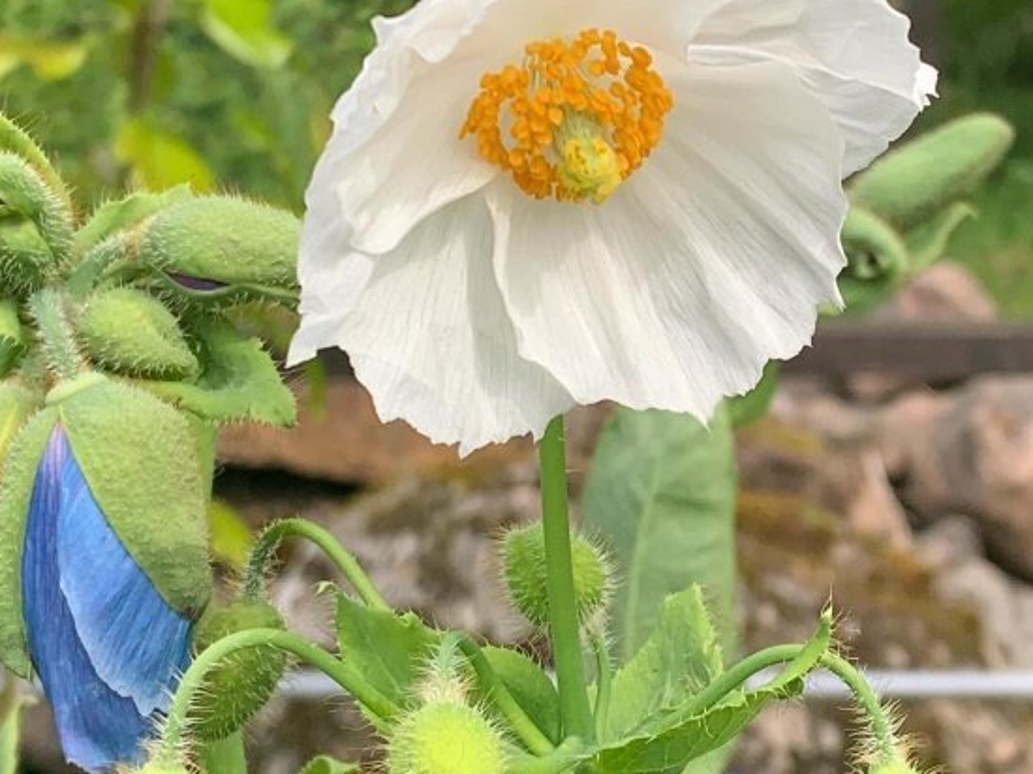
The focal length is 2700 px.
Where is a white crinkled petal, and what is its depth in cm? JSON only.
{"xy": [686, 254], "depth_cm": 39.1}
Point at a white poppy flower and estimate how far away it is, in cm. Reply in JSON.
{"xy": [601, 162], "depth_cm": 38.2}
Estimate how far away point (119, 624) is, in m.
0.383
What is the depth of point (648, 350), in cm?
38.2
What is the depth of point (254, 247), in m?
0.377
